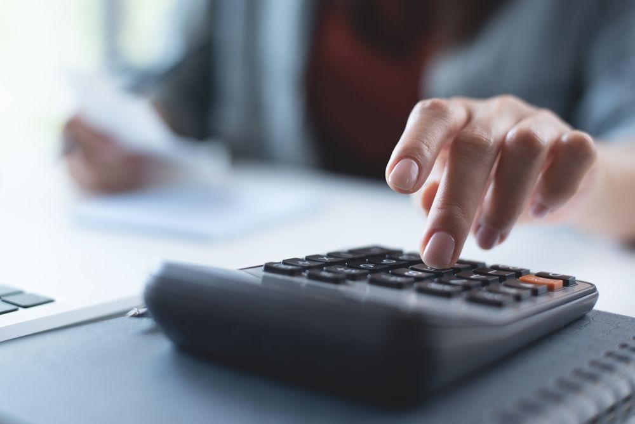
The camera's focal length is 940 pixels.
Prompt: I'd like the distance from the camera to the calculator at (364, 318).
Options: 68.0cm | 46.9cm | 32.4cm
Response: 32.4cm

